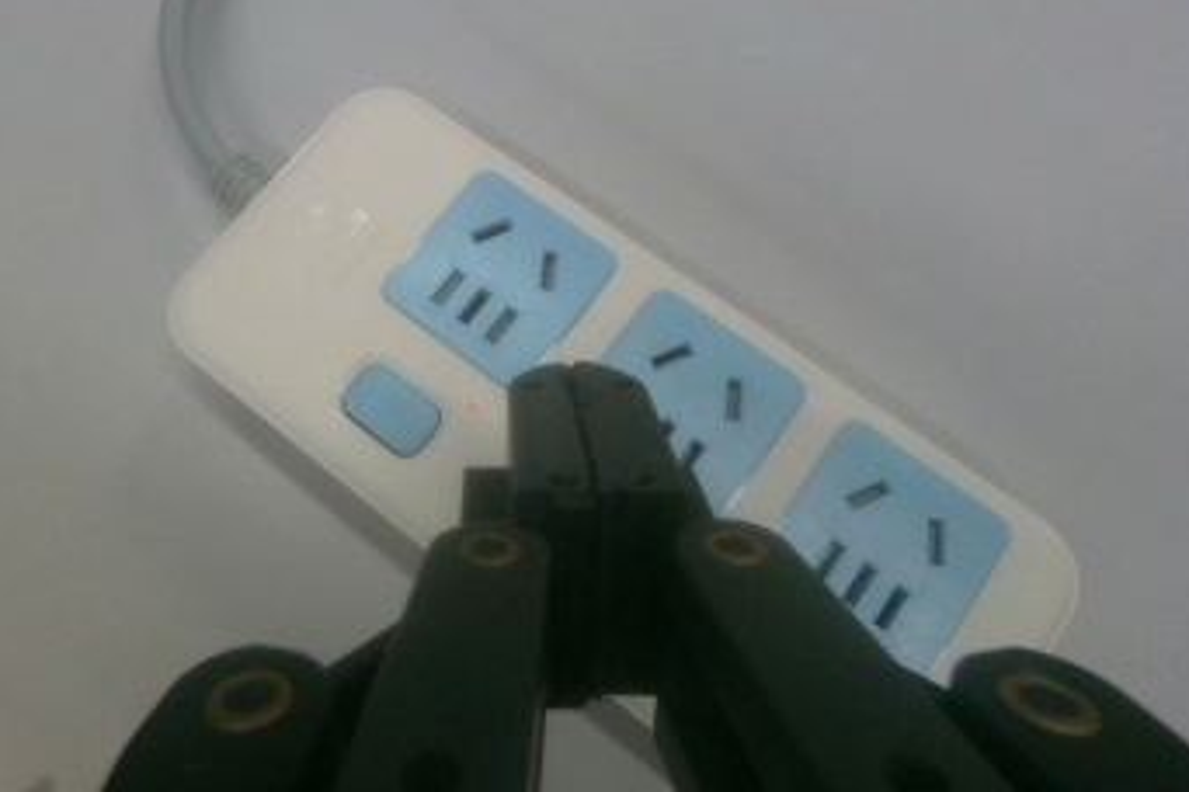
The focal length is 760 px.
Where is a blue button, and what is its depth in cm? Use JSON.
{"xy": [387, 415], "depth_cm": 13.9}
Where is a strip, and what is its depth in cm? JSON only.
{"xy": [328, 251], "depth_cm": 14.7}
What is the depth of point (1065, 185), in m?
0.180
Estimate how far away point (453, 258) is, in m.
0.146
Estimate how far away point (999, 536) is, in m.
0.131
